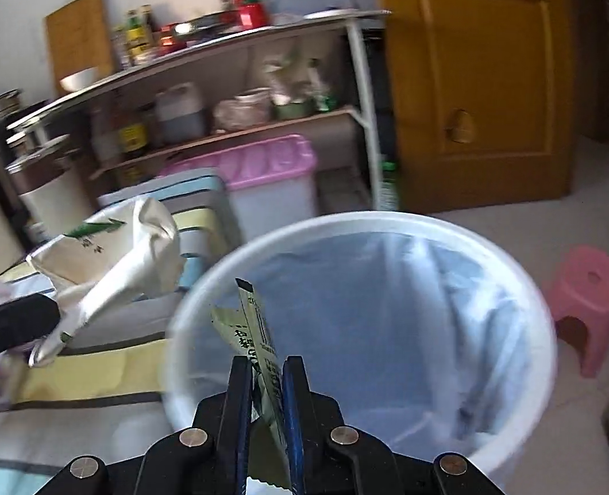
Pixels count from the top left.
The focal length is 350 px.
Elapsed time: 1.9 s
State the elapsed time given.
1.9 s
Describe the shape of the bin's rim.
The rim is round, appearing as an oval from this angle.
camera to pixel x=92, y=44 distance pls
Measure in cm.
It's 105.9 centimeters away.
Estimate depth: pixel x=169, y=14. Measure in cm.
Roughly 109.2 centimeters from the viewpoint.
I need the depth offset of the spot seen at x=78, y=33 relative to the spot seen at x=359, y=72, please. Measure in cm.
I'd say 13.6 centimeters.
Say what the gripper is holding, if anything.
a crumpled, printed wrapper
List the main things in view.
lined bin, wrapper, striped cloth, shelves, pink-lidded box, pink stool, wooden door, bottles
is the lined bin seen at x=381, y=251 behind the spot seen at x=78, y=80 depth-wise
no
